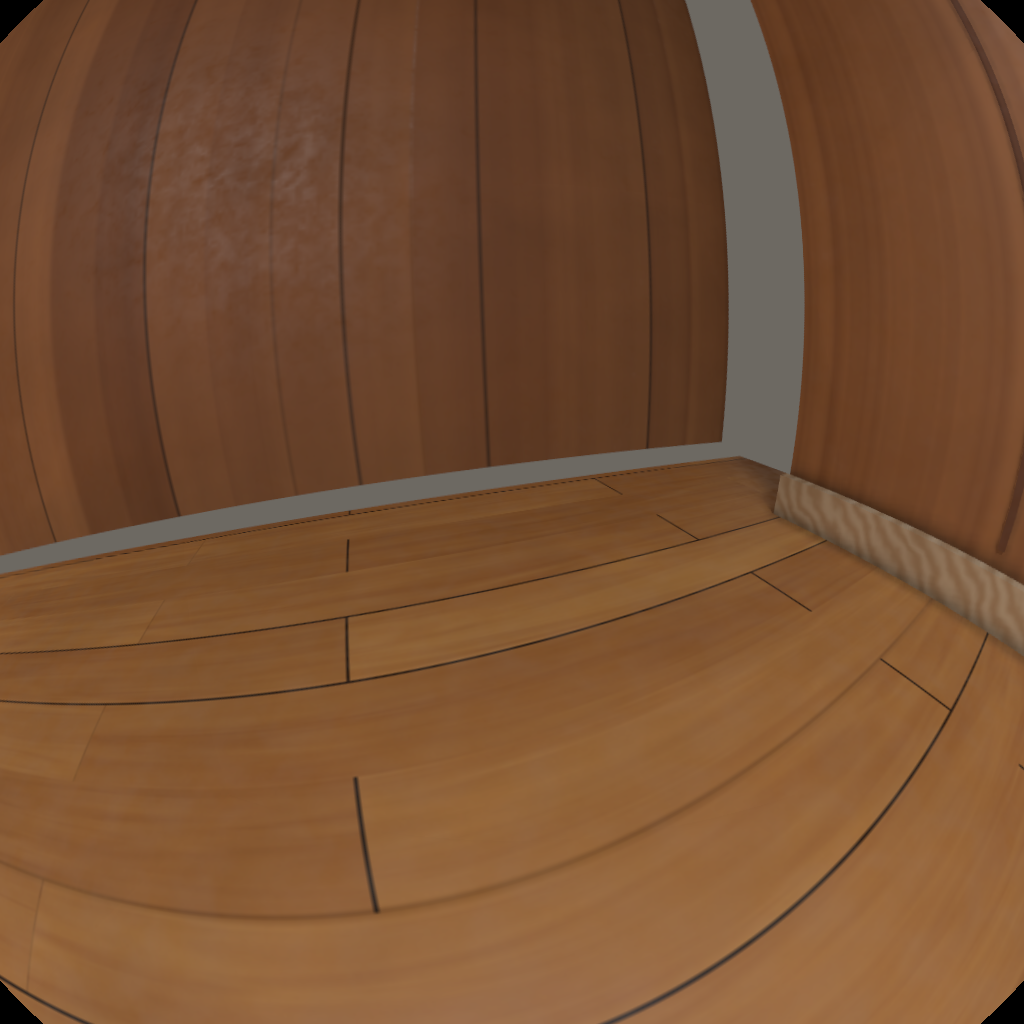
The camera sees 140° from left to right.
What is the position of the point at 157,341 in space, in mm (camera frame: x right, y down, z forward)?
(-897, -431, 727)

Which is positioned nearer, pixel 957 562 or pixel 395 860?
pixel 395 860

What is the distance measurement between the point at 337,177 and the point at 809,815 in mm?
1386

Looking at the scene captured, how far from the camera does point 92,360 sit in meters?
0.655

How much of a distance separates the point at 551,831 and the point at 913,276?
92.9 centimetres

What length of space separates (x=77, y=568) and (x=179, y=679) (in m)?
0.674

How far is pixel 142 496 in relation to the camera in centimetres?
83.5

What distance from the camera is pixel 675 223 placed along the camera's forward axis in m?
1.070

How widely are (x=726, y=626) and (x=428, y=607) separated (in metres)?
0.396

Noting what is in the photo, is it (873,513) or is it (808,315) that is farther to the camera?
(808,315)

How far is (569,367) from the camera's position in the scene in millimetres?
1140

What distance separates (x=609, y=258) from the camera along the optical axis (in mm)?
1054

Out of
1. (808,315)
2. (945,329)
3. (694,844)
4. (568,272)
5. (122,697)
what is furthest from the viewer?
(568,272)

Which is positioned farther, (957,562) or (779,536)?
(779,536)

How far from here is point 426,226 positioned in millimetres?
872

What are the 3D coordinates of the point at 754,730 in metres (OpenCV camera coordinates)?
(0.236, 0.212, 0.321)

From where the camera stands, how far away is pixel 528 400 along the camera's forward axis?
113.5 cm

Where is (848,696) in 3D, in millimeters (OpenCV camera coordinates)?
(374, 205, 327)

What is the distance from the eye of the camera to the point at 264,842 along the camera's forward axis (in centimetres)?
22.1

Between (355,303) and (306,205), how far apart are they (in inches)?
12.06

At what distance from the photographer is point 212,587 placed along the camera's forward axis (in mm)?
582

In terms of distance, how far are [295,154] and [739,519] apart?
137.0cm

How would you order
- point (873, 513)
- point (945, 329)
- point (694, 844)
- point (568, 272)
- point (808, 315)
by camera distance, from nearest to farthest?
1. point (694, 844)
2. point (945, 329)
3. point (873, 513)
4. point (808, 315)
5. point (568, 272)
